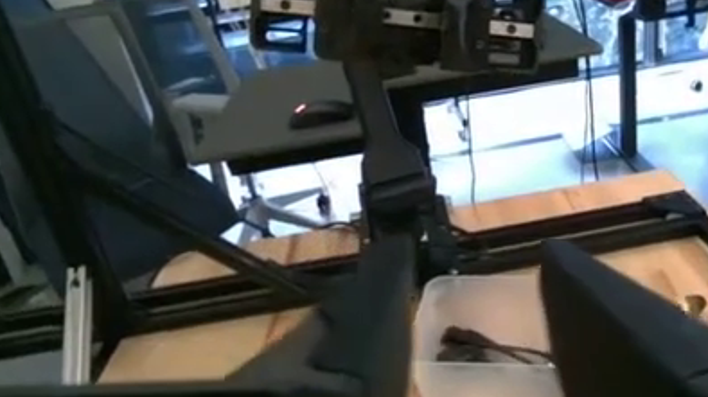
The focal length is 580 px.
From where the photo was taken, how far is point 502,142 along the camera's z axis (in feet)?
9.940

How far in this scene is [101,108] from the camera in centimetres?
203.5

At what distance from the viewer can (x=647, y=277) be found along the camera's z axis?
0.635 m

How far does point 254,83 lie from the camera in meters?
1.485

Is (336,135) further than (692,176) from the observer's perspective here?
No

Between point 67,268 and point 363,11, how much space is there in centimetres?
54.0

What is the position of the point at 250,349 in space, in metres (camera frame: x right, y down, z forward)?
(-0.112, 0.169, 0.691)

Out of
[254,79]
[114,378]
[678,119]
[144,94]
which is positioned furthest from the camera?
[678,119]

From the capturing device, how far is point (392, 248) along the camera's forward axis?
0.320 feet

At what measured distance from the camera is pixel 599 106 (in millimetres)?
3025

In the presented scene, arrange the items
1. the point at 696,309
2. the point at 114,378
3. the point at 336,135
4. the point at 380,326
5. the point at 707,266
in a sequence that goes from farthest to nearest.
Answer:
1. the point at 336,135
2. the point at 114,378
3. the point at 707,266
4. the point at 696,309
5. the point at 380,326

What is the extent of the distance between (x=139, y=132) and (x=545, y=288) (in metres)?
2.202

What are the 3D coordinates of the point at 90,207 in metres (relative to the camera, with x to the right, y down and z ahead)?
(-0.299, 0.008, 0.721)

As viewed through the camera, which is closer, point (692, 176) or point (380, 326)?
point (380, 326)

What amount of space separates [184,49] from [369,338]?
7.166 ft

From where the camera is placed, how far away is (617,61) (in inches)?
98.52

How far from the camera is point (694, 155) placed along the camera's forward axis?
8.352 ft

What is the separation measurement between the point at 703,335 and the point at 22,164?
0.704 m

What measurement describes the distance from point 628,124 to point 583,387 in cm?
280.6

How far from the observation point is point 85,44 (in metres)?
2.010

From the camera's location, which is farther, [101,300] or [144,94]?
[144,94]

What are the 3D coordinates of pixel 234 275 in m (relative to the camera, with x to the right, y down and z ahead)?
(-0.152, 0.100, 0.802)

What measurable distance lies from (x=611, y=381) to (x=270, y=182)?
281.6 centimetres
